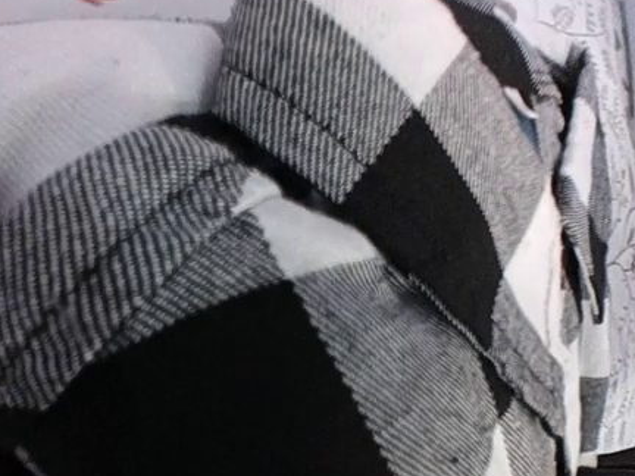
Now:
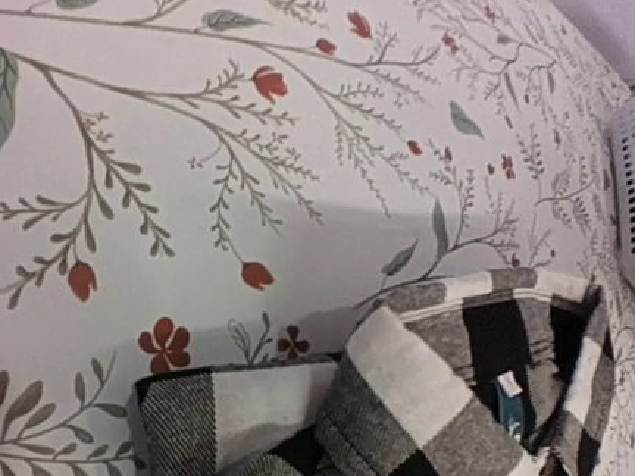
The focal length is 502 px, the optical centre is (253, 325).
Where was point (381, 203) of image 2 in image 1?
out of view
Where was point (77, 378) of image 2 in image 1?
out of view
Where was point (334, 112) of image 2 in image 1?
out of view
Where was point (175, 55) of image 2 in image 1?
out of view
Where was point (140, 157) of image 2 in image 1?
out of view
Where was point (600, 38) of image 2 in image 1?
out of view
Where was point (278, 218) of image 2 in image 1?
out of view
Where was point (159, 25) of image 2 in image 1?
out of view
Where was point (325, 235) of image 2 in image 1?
out of view
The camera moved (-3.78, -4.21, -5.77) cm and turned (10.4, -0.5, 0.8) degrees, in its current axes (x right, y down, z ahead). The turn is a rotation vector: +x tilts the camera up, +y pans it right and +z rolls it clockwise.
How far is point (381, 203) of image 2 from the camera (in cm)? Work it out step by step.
Match in image 1: out of view, so can't triangulate
Estimated depth ≈ 19.8 cm
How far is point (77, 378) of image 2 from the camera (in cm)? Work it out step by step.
Match in image 1: out of view, so can't triangulate
Estimated depth ≈ 13.0 cm
